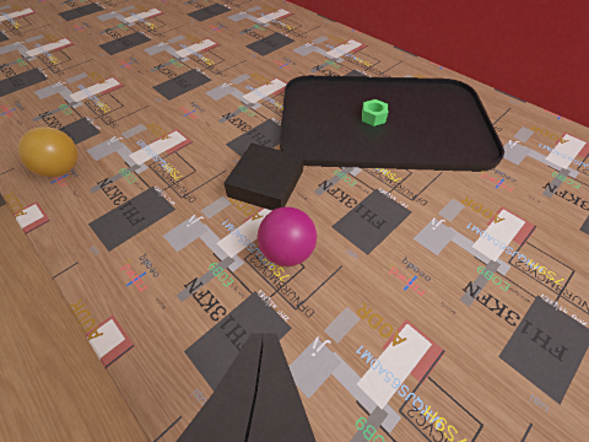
**Question:** The nut near (374,117) — depth? Roughly is fine. Tell me briefly.
**Answer:** Close to 45 centimeters.

**Question:** what is distance of pixel (325,394) to the camera
Roughly is fine. Tell me briefly.
**Answer:** It's roughly 26 centimeters from the lens.

**Question:** how much further back is the tray near (408,134) compared to the box near (264,177)
Roughly is fine. Tell me briefly.
**Answer:** by 8 centimeters

**Question:** Could you check which is nearer to the camera, pixel (53,108) or the ball near (287,236)? Tell me briefly.
**Answer:** The ball near (287,236) is closest.

**Question:** How much distance separates the camera from pixel (527,295)? Roughly is fine. Tell me briefly.
**Answer:** The depth is 32 centimeters.

**Question:** Which one is less deep in the scene, pixel (158,414) or pixel (557,215)? Tell me briefly.
**Answer:** Looks like pixel (158,414).

**Question:** Which lies at the greater depth: pixel (247,295) or pixel (403,225)? Tell me briefly.
**Answer:** That would be pixel (403,225).

**Question:** Taking depth into account, what's the distance between pixel (403,225) and the ball near (287,236)? Roughly is fine. Tell me briefly.
**Answer:** Roughly 14 centimeters.

